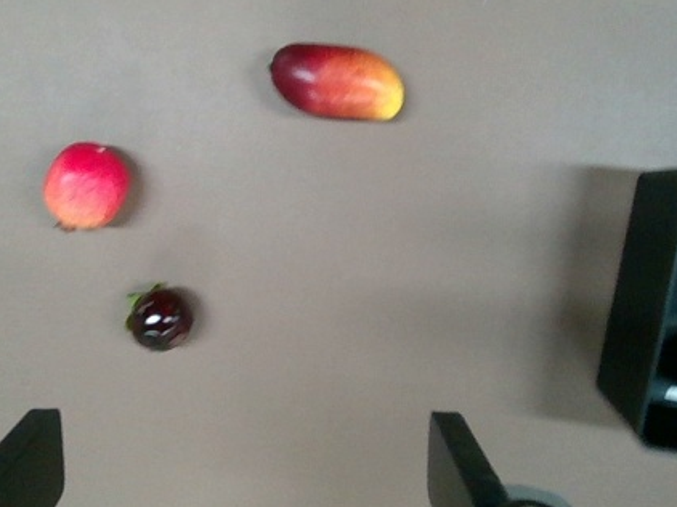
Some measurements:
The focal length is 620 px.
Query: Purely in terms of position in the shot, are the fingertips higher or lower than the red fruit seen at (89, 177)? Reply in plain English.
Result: In the shot, the fingertips appear lower than the red fruit seen at (89, 177).
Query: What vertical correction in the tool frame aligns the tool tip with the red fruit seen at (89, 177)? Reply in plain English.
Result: Just 0.056 m up.
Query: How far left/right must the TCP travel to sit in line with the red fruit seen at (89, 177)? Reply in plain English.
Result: From here, 0.164 m left.
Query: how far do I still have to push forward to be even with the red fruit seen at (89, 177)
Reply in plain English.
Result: Looks like 0.395 m.
